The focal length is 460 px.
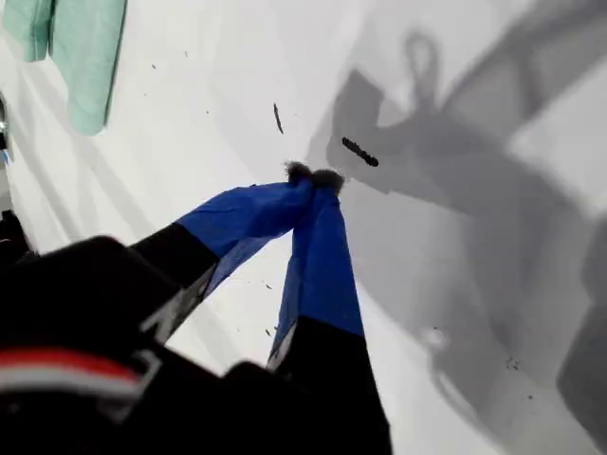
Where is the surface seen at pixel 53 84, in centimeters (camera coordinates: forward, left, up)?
(36.5, 19.2, 11.1)

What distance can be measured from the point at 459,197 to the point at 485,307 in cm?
3.5

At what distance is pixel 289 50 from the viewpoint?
0.16 metres

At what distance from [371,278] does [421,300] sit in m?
0.02

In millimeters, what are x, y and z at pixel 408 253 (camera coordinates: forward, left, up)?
(154, -36, -9)

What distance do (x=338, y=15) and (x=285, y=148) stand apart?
5.4 centimetres

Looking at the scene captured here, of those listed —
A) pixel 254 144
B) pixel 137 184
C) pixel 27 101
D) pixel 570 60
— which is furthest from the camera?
pixel 27 101

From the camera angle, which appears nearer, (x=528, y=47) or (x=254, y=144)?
(x=528, y=47)

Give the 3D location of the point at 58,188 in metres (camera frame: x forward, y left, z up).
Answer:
(0.447, 0.231, 0.038)

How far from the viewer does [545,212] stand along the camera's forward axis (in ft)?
0.39

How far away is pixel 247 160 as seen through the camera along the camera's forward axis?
203mm

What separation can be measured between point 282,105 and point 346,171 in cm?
3.7

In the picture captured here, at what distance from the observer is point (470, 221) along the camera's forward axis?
13.4 cm

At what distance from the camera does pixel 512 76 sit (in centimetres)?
11.2

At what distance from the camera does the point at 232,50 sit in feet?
0.61

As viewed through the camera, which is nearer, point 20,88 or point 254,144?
point 254,144

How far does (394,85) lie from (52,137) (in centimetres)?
36.8

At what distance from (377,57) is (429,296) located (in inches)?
3.05

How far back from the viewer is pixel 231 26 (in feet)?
0.59

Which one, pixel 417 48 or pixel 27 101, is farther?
pixel 27 101

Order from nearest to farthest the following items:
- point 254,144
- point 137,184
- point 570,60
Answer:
point 570,60, point 254,144, point 137,184

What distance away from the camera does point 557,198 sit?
0.11 m

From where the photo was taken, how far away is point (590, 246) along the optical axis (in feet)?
0.37
